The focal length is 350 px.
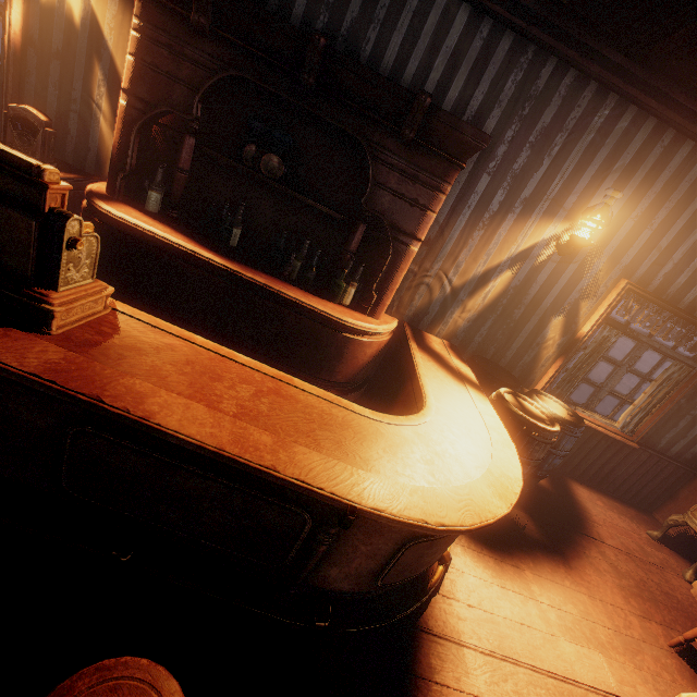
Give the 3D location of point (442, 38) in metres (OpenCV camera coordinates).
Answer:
(0.84, -2.76, 3.10)

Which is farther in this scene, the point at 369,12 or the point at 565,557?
the point at 565,557

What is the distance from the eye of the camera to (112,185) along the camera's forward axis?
3.36 m

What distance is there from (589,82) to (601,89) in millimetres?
135

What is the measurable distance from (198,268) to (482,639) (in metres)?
3.54

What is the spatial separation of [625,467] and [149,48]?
7068 millimetres

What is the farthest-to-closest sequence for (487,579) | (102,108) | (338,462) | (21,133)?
(102,108)
(21,133)
(487,579)
(338,462)

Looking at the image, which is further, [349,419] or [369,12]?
[369,12]

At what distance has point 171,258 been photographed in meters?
3.17

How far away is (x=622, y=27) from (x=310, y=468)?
13.1 ft

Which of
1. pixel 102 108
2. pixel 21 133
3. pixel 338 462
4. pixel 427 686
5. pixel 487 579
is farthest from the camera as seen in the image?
pixel 102 108

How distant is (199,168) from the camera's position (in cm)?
357

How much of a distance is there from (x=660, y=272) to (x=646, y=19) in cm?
233

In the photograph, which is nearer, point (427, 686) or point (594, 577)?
point (427, 686)

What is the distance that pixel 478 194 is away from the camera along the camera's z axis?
357 cm

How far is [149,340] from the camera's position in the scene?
1.72 meters

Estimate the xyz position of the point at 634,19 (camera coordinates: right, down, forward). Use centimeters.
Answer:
(213, -246, 260)

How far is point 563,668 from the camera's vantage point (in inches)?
89.7

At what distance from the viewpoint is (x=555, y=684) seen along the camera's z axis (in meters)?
2.18

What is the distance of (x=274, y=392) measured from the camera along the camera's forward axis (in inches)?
70.9

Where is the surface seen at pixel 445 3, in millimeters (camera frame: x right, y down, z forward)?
(842, -2977, 3010)

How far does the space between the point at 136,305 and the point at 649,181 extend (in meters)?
5.19

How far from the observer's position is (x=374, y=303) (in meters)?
3.64
